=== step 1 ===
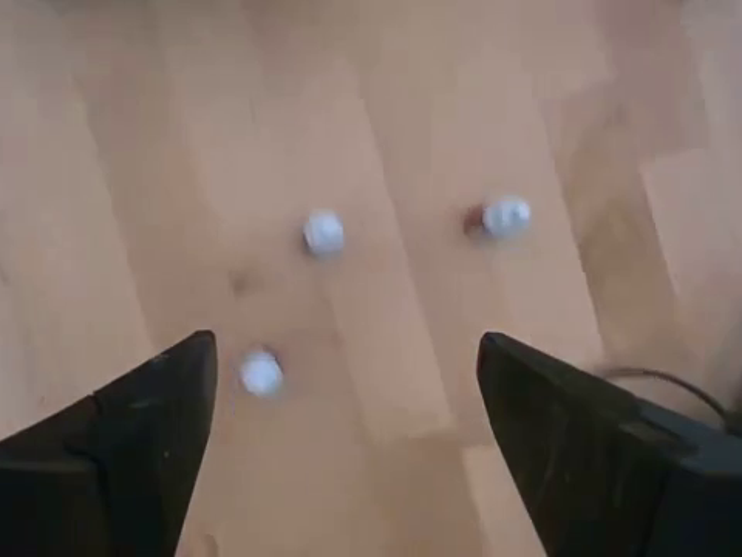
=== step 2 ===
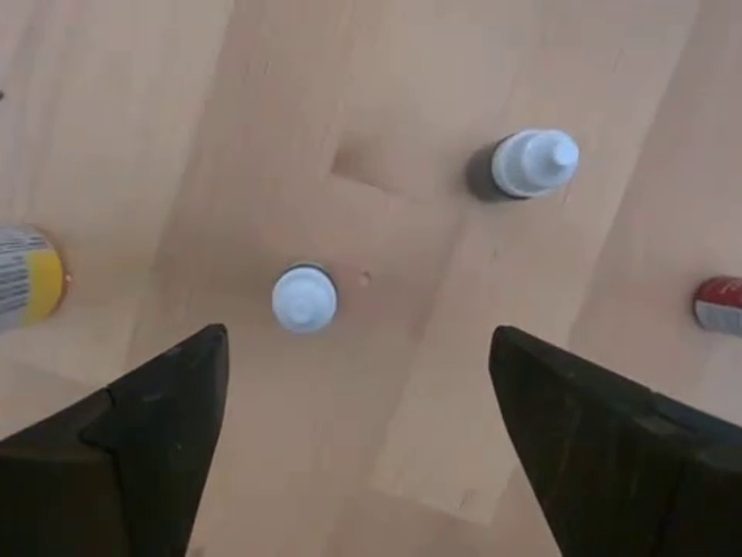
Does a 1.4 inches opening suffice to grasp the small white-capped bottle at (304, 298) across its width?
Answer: Yes
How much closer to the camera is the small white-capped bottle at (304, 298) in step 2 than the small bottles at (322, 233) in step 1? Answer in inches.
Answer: 3.8 inches
